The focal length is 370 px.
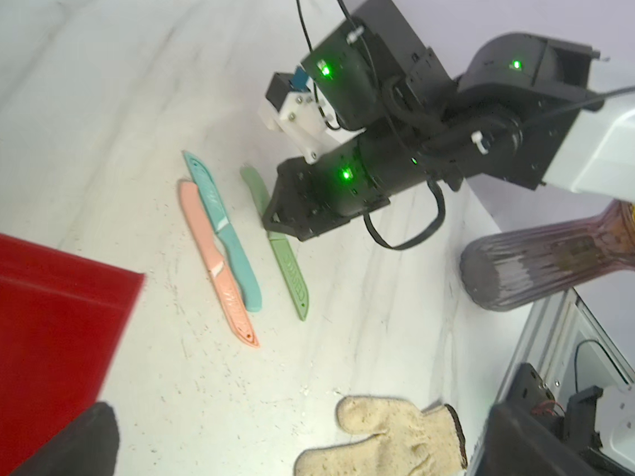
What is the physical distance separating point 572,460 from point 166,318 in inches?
12.75

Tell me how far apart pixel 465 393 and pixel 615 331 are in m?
0.408

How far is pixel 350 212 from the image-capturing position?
1.070ft

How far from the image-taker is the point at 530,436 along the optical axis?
0.084 m

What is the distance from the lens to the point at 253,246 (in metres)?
0.404

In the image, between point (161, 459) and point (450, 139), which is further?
point (161, 459)

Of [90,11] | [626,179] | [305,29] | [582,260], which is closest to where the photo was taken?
[626,179]

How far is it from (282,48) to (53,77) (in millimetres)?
279

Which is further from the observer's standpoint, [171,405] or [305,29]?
[305,29]

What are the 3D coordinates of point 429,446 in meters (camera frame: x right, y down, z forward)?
(0.125, 0.217, 0.442)

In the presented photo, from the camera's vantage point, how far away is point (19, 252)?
136 millimetres

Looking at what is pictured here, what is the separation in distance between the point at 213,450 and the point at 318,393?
0.369ft

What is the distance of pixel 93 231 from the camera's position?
32.7cm

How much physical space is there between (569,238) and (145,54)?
1.742ft

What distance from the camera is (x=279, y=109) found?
342 millimetres

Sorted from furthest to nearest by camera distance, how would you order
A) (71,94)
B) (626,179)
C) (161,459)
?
1. (71,94)
2. (161,459)
3. (626,179)

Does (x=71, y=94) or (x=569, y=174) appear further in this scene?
(x=71, y=94)

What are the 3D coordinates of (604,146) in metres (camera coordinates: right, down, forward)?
(0.157, -0.048, 0.207)

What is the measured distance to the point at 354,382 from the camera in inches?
16.63

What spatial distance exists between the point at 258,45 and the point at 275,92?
0.182m

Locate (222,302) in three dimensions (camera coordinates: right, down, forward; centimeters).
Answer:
(-9.3, 5.7, 36.7)

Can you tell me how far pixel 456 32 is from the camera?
57.9 centimetres

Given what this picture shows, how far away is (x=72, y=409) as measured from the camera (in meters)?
0.175
